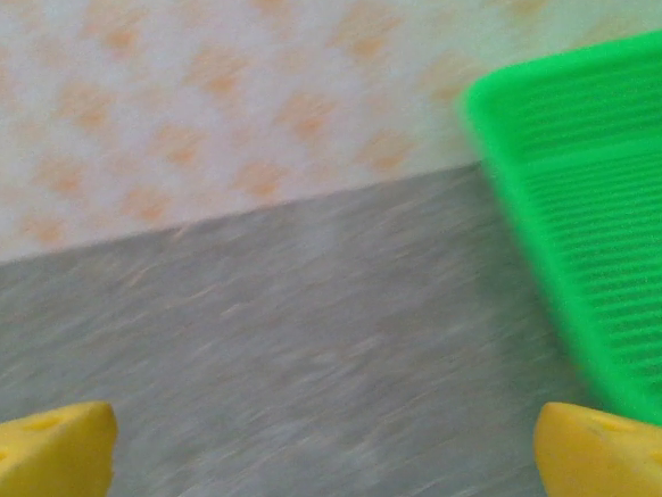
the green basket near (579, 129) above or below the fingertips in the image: above
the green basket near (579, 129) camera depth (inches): 17
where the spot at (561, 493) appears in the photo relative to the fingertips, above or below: below
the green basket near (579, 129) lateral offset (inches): right by 10
